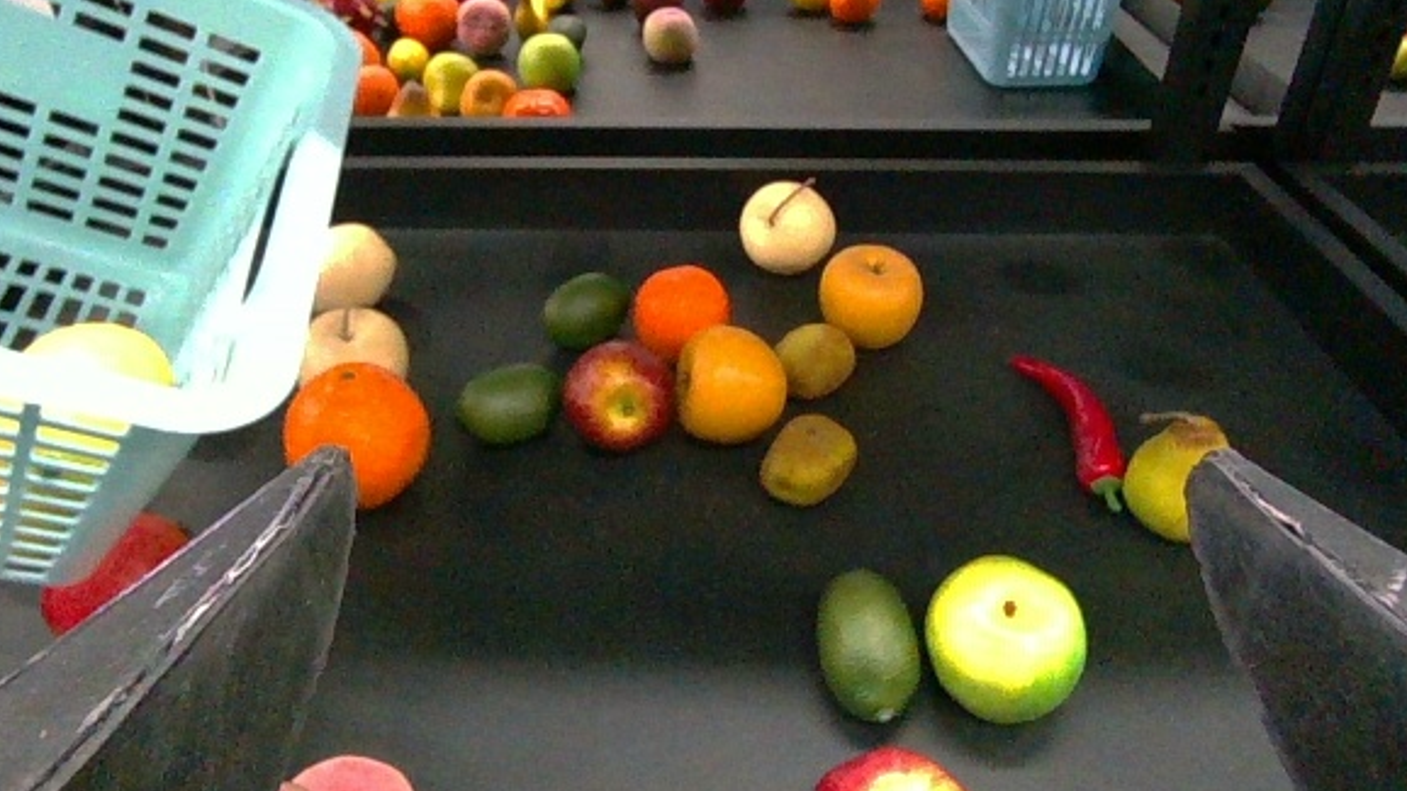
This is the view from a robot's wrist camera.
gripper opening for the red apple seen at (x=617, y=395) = 3.1 inches
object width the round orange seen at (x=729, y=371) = 3.2 inches
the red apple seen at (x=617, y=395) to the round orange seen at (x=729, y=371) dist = 3.2 inches
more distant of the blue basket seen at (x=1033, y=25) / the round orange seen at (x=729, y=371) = the blue basket
